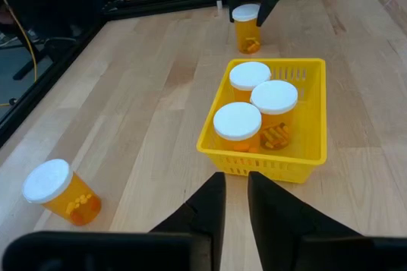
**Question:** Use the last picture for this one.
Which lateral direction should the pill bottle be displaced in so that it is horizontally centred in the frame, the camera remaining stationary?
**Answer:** Left.

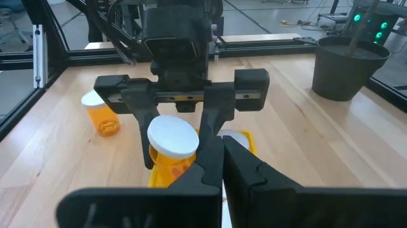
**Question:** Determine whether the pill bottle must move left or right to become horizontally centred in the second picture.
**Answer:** Right.

